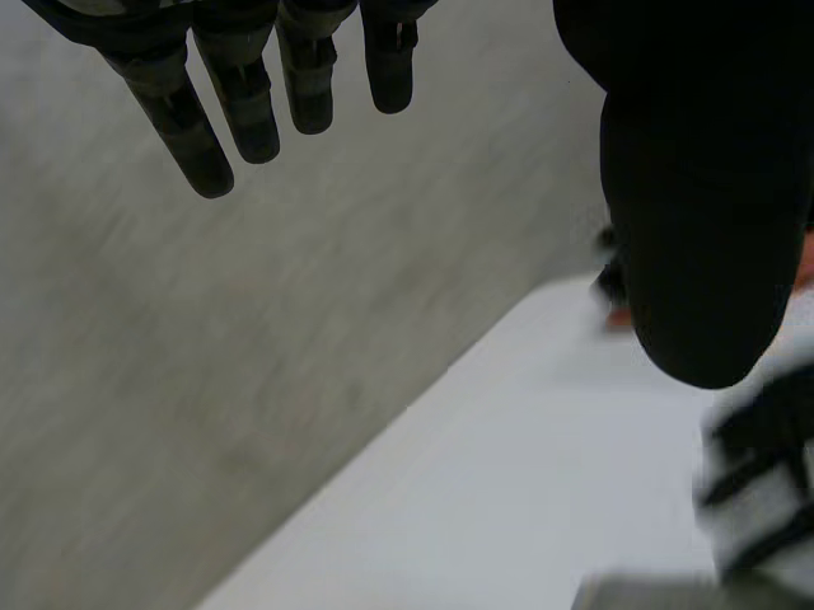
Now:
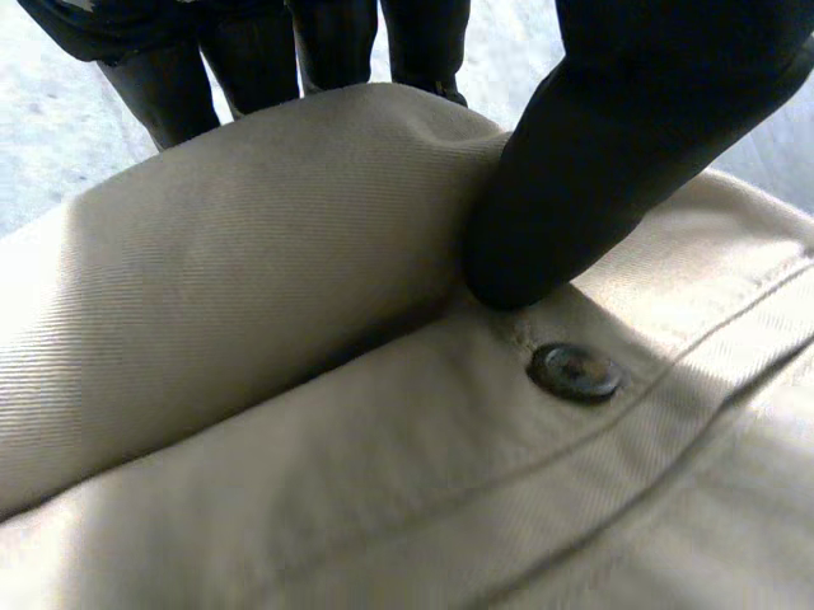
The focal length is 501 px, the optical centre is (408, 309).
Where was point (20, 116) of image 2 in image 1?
out of view
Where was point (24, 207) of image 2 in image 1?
out of view
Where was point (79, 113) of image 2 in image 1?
out of view
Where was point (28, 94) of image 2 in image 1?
out of view
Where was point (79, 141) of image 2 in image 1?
out of view
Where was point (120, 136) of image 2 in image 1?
out of view
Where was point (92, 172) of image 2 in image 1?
out of view
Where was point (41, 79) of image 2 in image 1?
out of view
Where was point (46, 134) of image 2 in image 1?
out of view
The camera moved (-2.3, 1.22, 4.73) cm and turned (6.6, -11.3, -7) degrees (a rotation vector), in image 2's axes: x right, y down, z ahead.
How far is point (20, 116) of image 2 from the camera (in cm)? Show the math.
Same point in image 1: out of view, so can't triangulate
Depth ≈ 51.5 cm
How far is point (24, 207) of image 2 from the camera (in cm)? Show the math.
Same point in image 1: out of view, so can't triangulate
Depth ≈ 50.2 cm
